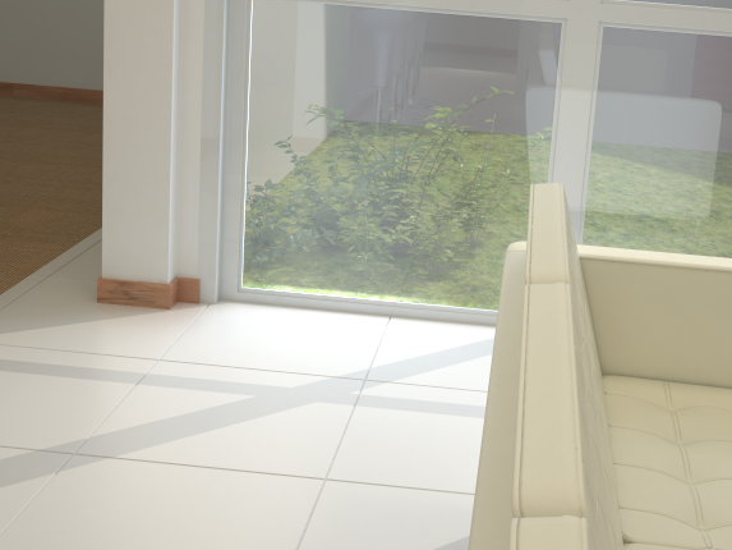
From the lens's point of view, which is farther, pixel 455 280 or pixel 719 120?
pixel 455 280

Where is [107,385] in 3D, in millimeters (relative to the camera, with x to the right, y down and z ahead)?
(-807, 342, 3705)

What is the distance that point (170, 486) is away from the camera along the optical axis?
3102mm

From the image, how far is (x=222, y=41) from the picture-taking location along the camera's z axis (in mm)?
4161

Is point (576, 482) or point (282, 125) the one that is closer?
point (576, 482)

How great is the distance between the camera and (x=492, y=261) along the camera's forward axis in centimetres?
432

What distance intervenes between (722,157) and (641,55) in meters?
0.49

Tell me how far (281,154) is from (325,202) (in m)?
0.25

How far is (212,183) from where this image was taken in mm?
4327

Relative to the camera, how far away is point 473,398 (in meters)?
3.72

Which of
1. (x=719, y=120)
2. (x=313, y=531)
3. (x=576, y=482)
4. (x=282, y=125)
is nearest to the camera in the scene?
(x=576, y=482)

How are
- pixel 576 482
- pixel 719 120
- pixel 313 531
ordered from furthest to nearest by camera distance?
1. pixel 719 120
2. pixel 313 531
3. pixel 576 482

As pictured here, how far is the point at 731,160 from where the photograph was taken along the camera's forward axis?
13.3 ft

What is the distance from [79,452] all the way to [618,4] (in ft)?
7.66

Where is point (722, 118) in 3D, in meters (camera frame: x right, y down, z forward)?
(1.31, -0.57, 4.03)

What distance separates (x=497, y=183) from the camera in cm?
423

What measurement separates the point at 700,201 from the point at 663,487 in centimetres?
212

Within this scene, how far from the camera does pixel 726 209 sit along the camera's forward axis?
412 centimetres

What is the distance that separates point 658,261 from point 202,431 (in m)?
1.47

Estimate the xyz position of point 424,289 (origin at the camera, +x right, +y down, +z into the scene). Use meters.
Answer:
(0.23, 0.06, 4.39)

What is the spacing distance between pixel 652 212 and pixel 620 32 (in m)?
0.69

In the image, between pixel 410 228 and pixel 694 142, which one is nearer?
pixel 694 142

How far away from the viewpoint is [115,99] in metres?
4.19
